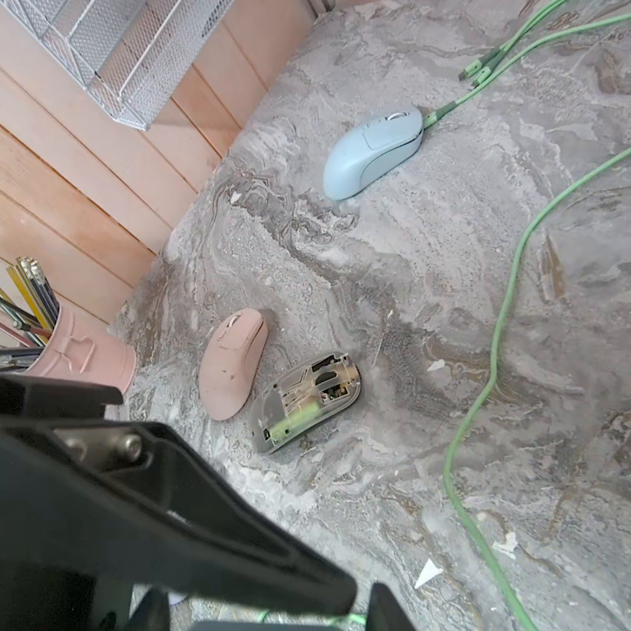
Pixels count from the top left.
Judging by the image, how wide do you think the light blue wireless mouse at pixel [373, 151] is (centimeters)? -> 5.2 cm.
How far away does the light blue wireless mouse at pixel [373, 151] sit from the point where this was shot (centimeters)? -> 41.2 cm.
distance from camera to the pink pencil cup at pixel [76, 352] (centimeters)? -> 51.3 cm.
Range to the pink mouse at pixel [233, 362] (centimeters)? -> 41.1 cm.
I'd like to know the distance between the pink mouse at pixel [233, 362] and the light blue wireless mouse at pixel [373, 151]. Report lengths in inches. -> 9.1 in.
